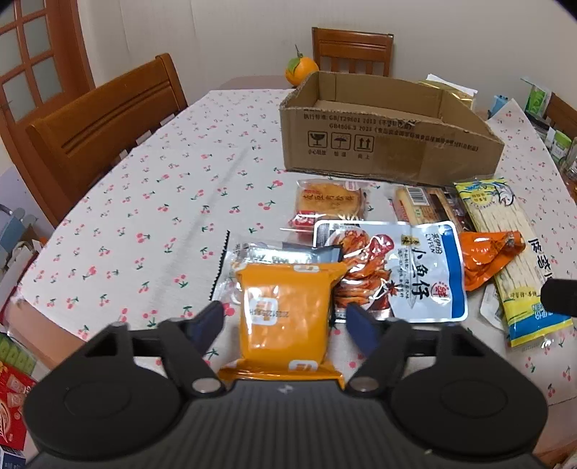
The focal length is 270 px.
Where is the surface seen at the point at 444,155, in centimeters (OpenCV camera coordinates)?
(16.7, -9.2, 23.7)

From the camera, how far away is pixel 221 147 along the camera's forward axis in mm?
349

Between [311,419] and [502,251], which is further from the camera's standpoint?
[502,251]

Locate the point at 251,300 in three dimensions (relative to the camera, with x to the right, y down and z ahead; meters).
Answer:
(-0.019, 0.032, 0.146)

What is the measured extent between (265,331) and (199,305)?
2.81 inches

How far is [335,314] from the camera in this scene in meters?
0.175

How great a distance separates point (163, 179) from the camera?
0.306 meters

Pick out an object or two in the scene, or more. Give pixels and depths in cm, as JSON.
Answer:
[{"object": "orange packet", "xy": [287, 314], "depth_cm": 14.2}]

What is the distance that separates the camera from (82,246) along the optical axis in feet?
0.764

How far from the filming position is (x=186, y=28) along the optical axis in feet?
3.452

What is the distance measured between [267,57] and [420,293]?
140.8 cm

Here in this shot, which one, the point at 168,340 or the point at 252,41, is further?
the point at 252,41

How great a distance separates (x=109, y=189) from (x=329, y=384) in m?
0.365

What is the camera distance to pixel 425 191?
23.6 cm

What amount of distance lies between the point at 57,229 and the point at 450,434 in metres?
0.400

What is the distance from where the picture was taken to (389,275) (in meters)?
0.176

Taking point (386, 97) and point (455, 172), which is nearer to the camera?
point (455, 172)

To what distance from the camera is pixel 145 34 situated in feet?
3.525
